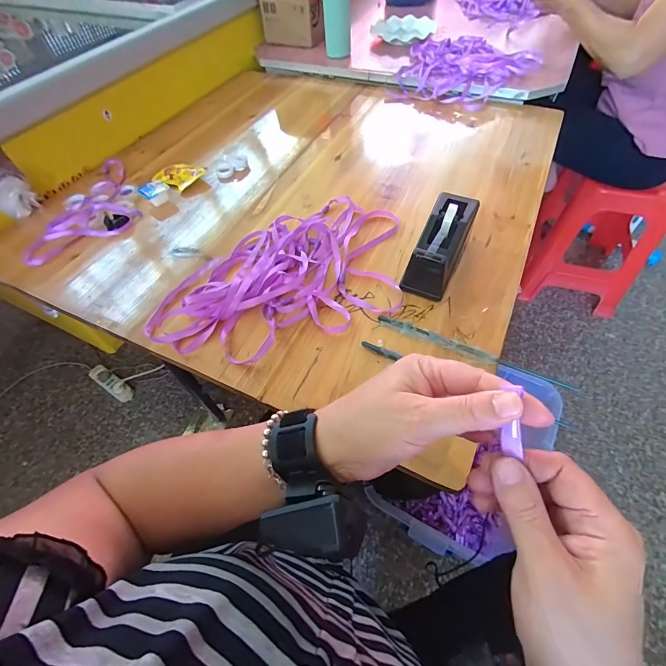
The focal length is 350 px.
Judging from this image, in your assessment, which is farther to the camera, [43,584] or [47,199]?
[47,199]

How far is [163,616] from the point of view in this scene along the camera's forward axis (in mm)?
193

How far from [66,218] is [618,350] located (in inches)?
64.30

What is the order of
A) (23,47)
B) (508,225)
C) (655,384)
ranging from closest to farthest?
(508,225) < (655,384) < (23,47)

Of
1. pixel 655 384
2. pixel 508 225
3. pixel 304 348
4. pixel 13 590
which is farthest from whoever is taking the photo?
pixel 655 384

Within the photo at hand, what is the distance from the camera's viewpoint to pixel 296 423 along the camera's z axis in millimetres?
234

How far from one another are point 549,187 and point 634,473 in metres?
0.992

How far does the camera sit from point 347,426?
0.697 ft

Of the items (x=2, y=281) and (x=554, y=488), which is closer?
(x=554, y=488)

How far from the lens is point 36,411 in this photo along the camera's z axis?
128.3cm

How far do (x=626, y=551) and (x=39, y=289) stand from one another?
0.765 m

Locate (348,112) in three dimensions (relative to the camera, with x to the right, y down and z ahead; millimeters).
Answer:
(36, -524, 840)

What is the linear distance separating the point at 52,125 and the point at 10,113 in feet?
0.262

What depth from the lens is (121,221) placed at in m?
0.617

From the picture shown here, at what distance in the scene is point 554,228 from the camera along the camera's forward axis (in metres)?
1.238

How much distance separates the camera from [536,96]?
31.66 inches

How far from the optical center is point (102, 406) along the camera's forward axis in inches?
49.88

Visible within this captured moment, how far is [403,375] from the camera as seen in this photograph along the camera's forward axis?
0.226 m

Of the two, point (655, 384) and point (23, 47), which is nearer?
point (655, 384)

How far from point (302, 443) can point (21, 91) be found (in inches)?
31.90

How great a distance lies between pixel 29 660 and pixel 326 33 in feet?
4.012

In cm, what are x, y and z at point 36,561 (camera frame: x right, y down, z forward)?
(-16.5, 12.7, 19.6)

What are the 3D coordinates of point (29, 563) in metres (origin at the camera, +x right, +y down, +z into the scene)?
(-0.166, 0.126, 0.193)
